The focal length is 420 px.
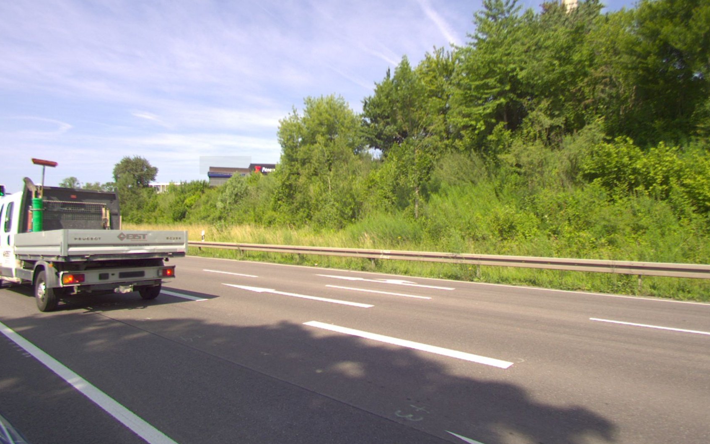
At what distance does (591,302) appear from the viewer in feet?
29.7

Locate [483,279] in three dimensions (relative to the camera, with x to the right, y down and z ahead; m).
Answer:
(3.85, 1.69, 12.85)

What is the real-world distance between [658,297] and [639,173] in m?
9.98

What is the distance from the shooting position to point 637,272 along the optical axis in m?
10.5

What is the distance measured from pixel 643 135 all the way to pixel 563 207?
25.0 ft

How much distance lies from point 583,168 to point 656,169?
16.4 ft

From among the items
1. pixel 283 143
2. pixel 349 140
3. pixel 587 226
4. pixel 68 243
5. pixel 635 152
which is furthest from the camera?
pixel 283 143

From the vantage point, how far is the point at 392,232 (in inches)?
812

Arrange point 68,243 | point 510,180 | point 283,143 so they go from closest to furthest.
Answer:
point 68,243 < point 510,180 < point 283,143

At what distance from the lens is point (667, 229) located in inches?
538

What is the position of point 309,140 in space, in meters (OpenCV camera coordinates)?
(-4.98, -8.63, 45.30)

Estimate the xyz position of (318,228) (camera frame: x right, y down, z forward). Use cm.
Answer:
(-298, 47, 3321)

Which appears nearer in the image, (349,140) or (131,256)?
(131,256)

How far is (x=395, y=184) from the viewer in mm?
27839

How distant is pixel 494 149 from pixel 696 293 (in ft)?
54.2

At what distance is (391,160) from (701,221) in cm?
1908

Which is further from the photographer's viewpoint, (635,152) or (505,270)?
(635,152)

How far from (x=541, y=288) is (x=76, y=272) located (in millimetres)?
10484

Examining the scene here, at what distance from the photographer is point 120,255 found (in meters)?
6.81

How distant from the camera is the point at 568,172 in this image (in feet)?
75.3

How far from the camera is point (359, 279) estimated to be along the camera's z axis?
12.8 meters

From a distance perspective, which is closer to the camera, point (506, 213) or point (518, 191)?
point (506, 213)

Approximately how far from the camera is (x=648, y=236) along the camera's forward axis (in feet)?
47.5
